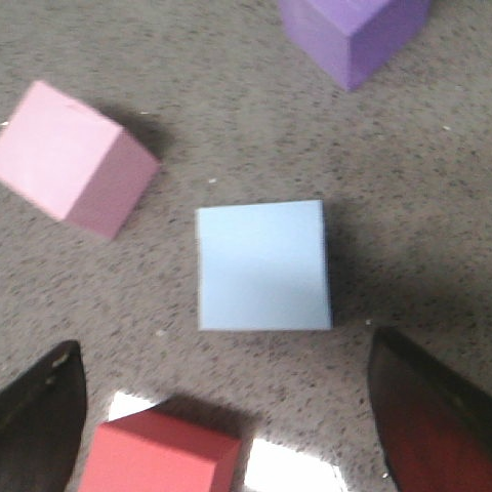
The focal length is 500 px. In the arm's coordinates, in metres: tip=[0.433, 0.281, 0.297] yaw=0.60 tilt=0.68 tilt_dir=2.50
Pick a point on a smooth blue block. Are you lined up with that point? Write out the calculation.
Smooth blue block: pixel (262, 251)
Spot straight below the gripper: (315, 374)
Gap right in the image ~ -0.013 m
Gap up in the image ~ 0.055 m
Image right, in the arm's axes = (cos(yaw), sin(yaw)) = (cos(0.60), sin(0.60)) = (0.825, 0.565)
Image up, in the arm's axes = (-sin(yaw), cos(yaw)) = (-0.565, 0.825)
Move = gap right * image right + gap up * image up = -0.013 * (0.825, 0.565) + 0.055 * (-0.565, 0.825) = (-0.042, 0.038) m
Target = tip + move = (0.433, 0.281) + (-0.042, 0.038) = (0.391, 0.319) m
Length of the move = sqrt((-0.042)**2 + 0.038**2) = 0.057 m
Lined up (within 0.02 m)? 0.057 >= 0.02, so no
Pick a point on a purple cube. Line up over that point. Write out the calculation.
Purple cube: pixel (350, 36)
Spot straight below the gripper: (315, 374)
Gap right in the image ~ 0.034 m
Gap up in the image ~ 0.158 m
Image right, in the arm's axes = (cos(yaw), sin(yaw)) = (cos(0.60), sin(0.60)) = (0.825, 0.565)
Image up, in the arm's axes = (-sin(yaw), cos(yaw)) = (-0.565, 0.825)
Move = gap right * image right + gap up * image up = 0.034 * (0.825, 0.565) + 0.158 * (-0.565, 0.825) = (-0.061, 0.150) m
Target = tip + move = (0.433, 0.281) + (-0.061, 0.150) = (0.372, 0.431) m
Length of the move = sqrt((-0.061)**2 + 0.150**2) = 0.162 m
Already lined up (within 0.02 m)? 0.162 >= 0.02, so no
